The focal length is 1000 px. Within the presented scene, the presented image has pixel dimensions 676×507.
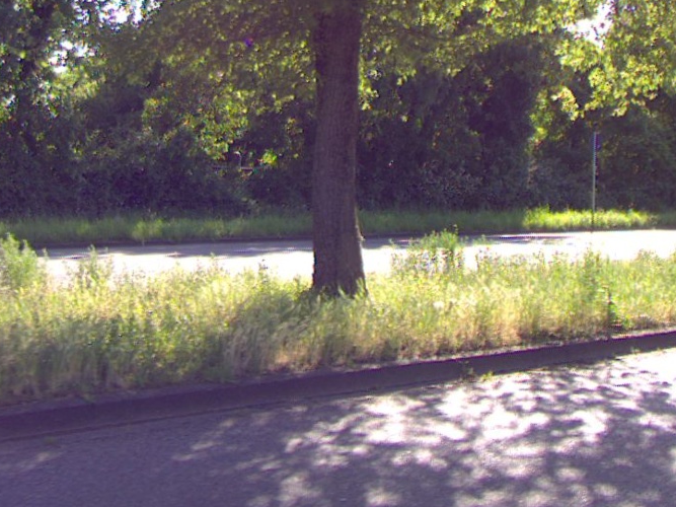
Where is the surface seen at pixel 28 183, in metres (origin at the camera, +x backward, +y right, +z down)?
(-28.63, -9.16, -1.95)

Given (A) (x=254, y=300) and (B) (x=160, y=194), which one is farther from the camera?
(B) (x=160, y=194)

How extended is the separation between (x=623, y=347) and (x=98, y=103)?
3796cm

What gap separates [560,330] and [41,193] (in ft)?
75.2

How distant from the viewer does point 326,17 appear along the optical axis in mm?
8367

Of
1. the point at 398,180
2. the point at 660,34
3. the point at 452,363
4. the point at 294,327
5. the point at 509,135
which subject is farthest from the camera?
the point at 509,135

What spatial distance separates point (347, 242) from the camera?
8.73m

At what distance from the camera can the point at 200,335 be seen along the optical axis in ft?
22.6

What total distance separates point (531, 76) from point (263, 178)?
11.5 meters

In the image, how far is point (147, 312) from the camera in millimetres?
7803

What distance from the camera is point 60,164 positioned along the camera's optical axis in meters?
29.0

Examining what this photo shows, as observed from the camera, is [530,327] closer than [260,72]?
Yes

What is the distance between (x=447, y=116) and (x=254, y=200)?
36.9 ft

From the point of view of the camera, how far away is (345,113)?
8617 millimetres

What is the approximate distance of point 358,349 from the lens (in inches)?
284

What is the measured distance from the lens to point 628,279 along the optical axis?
1176 cm

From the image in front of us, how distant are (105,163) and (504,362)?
24088 mm

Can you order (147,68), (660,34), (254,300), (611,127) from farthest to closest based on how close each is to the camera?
(611,127), (660,34), (147,68), (254,300)

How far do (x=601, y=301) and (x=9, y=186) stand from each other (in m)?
22.0

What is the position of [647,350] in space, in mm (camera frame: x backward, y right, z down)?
(-8721, 2425, 717)

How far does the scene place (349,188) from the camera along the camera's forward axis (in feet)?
29.1

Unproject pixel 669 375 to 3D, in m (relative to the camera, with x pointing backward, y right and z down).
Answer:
(-7.77, 2.30, 0.81)

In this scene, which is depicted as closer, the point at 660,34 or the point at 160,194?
the point at 660,34
